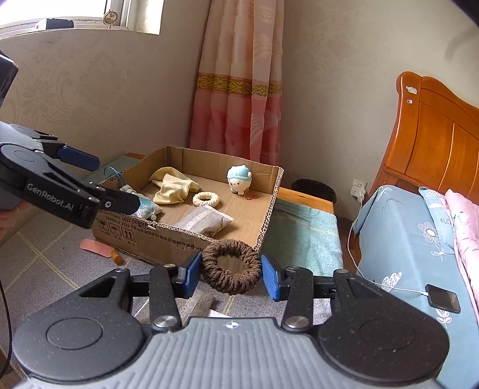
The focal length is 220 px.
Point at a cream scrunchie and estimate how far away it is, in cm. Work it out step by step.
Pixel: (212, 200)
Opposite edges: (192, 198), (219, 200)
Size in the image = √((219 − 192)² + (200 − 198)²) = 27 px
Physical size ≈ 4.7 cm
Depth = focal length × physical size / size in the image = 220 × 4.7 / 27 = 38.3 cm
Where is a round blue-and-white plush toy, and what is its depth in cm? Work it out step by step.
Pixel: (238, 176)
Opposite edges: (239, 165), (239, 194)
Size in the image = 194 − 165 = 29 px
Physical size ≈ 5.4 cm
Depth = focal length × physical size / size in the image = 220 × 5.4 / 29 = 41.0 cm
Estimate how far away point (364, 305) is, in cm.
5.8
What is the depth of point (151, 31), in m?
0.49
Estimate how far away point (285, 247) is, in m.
0.35
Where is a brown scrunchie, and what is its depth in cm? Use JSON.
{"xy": [220, 279], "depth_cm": 12.3}
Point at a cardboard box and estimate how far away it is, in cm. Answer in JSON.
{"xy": [152, 242], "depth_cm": 26.1}
